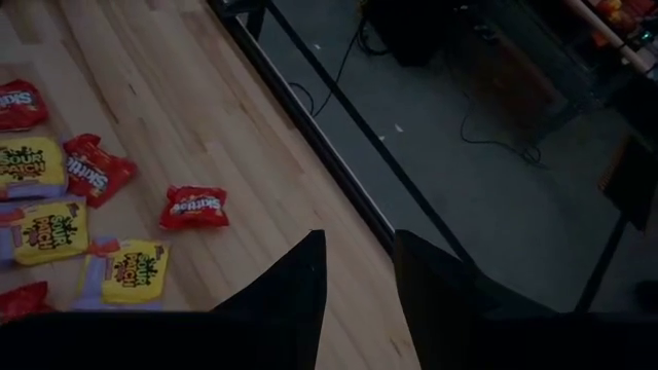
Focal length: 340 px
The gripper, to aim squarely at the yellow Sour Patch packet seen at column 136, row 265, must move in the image down.
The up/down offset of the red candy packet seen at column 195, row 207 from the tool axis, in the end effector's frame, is 11 centimeters down.
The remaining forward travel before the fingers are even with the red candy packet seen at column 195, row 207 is 28 centimeters.
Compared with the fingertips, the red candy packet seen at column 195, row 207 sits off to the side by 18 centimeters left.
